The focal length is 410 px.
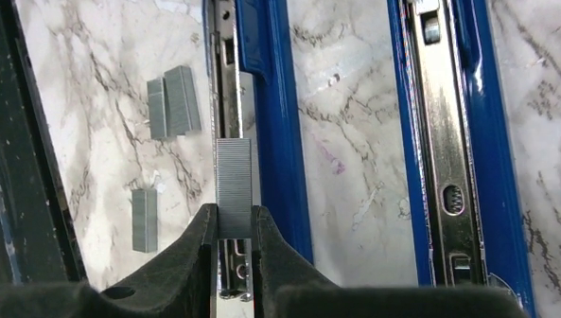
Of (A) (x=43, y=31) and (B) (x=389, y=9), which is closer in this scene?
(B) (x=389, y=9)

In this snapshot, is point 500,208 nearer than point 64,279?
Yes

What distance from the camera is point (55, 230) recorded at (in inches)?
11.30

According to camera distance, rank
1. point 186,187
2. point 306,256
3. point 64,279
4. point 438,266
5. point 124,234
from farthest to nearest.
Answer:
point 64,279, point 124,234, point 186,187, point 306,256, point 438,266

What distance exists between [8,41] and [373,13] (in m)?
0.30

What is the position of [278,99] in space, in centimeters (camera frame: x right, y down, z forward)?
(-0.1, -2.6, 18.1)

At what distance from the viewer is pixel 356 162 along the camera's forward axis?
0.575 feet

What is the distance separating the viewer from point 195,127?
0.21m

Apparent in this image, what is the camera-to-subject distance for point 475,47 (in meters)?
0.14

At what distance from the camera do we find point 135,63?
23.9cm

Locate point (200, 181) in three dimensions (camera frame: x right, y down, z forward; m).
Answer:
(-0.043, 0.012, 0.217)

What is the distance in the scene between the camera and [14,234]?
0.31 meters

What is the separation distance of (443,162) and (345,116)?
5.3 centimetres

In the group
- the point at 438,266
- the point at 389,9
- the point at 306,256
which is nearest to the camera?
the point at 438,266

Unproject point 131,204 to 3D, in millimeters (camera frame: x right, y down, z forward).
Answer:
(-86, 27, 233)

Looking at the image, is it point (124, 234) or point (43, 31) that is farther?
point (43, 31)

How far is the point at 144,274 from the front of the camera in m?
0.08

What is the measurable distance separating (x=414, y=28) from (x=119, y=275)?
0.22m

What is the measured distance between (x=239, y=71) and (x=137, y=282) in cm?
11.1

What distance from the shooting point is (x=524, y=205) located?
0.15 meters

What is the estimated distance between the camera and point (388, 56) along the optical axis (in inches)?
6.59

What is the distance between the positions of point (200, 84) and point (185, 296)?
0.533ft

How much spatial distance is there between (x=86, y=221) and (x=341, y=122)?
0.618ft
